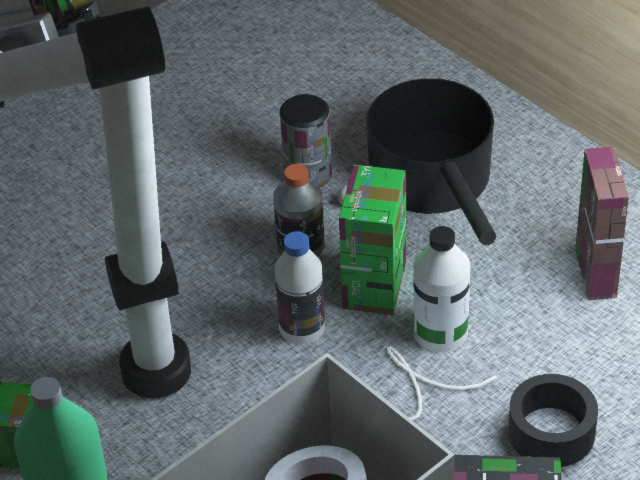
So how far away from us is the bottle at (441,293) in this picture?
Answer: 7.1ft
What's the camera depth reading for the box at (373,239)?
Answer: 7.2ft
Which is closer to the camera if you compare the surface at (483,478) and the surface at (132,2)?
Answer: the surface at (483,478)
